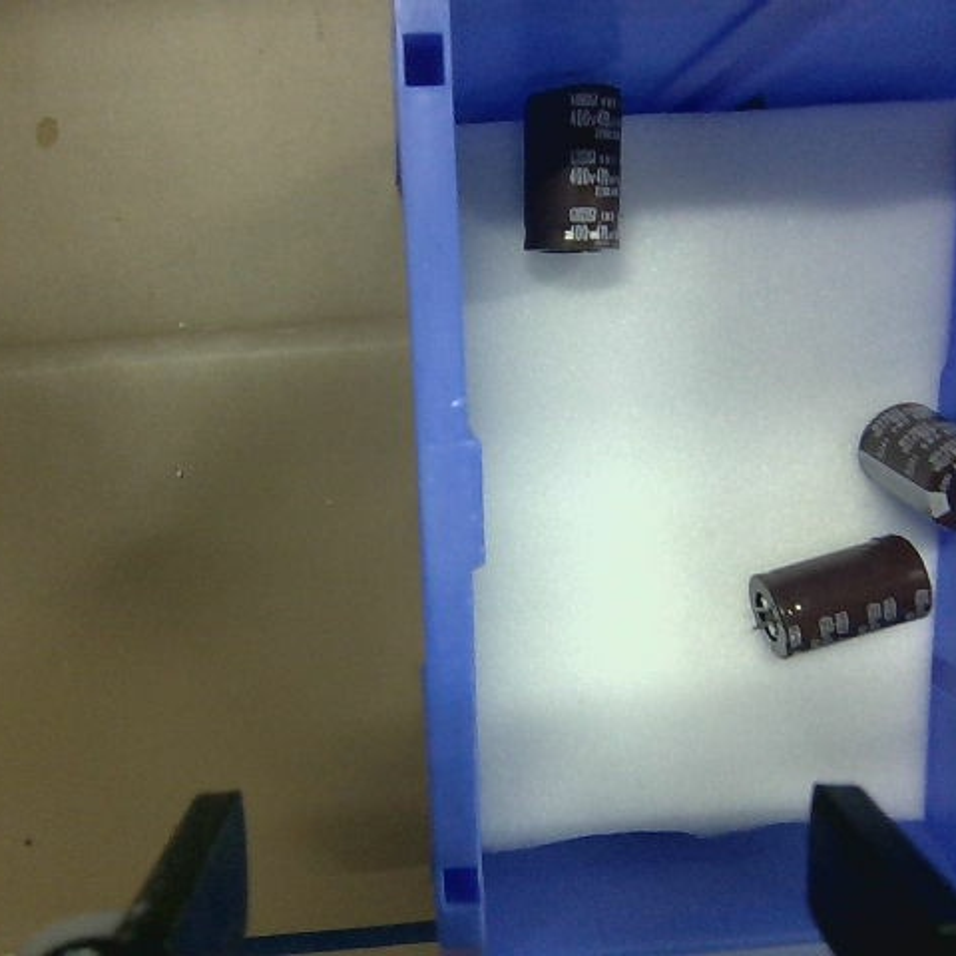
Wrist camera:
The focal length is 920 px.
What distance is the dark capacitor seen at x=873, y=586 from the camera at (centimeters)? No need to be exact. 30 centimeters
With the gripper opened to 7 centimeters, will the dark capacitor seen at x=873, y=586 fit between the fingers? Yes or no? yes
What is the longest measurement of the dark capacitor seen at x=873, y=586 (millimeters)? 56 millimeters
